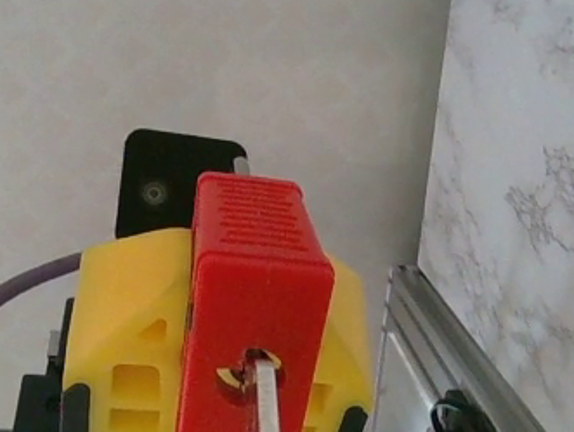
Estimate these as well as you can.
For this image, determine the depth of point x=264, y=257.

Looks like 10.3 centimeters.

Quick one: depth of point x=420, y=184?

That's 70.4 centimeters.

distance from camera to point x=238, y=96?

About 65.2 centimeters from the camera.

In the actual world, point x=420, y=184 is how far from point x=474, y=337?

That's roughly 23.0 centimeters.

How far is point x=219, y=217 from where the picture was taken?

Point x=219, y=217 sits about 11.6 centimeters away.

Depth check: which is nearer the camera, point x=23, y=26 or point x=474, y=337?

The closer one is point x=474, y=337.

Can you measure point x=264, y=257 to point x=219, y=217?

About 1.7 centimeters.

